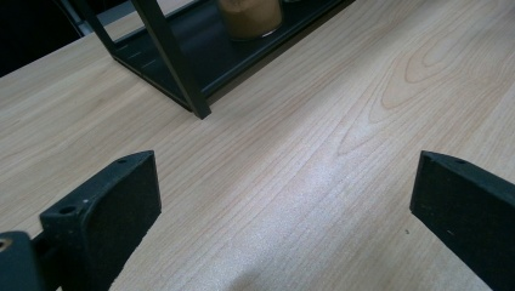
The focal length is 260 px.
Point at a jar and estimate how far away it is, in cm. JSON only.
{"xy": [250, 16], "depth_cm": 21.8}
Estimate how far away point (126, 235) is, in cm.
7.2
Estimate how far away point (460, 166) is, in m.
0.069
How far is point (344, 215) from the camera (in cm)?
11.6
